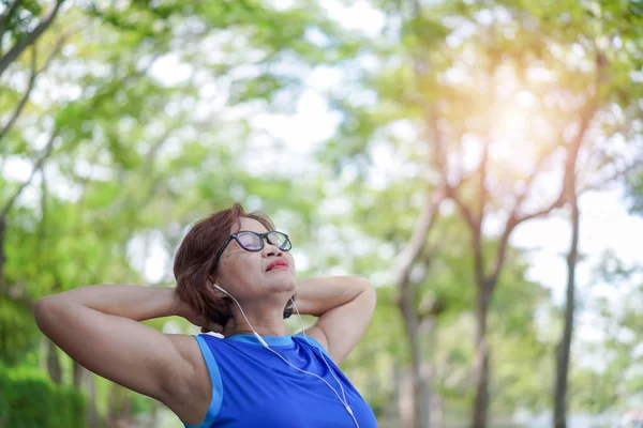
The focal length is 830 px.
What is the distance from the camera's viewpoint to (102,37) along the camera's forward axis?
12.5 meters

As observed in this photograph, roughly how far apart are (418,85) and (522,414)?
3335 centimetres

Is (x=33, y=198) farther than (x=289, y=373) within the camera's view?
Yes

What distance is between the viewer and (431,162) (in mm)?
16578

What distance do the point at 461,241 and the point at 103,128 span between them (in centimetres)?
1140

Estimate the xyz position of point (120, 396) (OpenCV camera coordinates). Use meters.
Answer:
(-5.79, 5.26, 23.77)

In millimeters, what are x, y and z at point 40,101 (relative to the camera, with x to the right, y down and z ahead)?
(-4681, -1881, 13734)

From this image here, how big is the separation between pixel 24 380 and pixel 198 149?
7.99m

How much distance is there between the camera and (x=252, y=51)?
14.4 m

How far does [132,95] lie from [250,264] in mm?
9821

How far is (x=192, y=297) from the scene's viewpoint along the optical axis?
2.39 m

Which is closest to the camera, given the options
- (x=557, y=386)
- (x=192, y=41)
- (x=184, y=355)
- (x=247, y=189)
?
(x=184, y=355)

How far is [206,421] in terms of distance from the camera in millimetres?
2168

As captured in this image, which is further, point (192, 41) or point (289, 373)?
point (192, 41)

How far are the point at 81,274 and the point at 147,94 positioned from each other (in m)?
4.33

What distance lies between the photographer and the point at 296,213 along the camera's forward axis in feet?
72.2

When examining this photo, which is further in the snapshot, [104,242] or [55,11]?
[104,242]

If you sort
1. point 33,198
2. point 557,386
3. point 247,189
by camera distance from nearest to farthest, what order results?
1. point 557,386
2. point 33,198
3. point 247,189

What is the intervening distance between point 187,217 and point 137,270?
9.87 ft

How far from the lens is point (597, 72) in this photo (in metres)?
9.45

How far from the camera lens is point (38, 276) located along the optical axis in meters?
14.2

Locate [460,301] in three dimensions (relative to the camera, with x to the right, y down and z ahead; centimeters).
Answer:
(370, 233, 2203)

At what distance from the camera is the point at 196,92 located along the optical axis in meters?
15.3
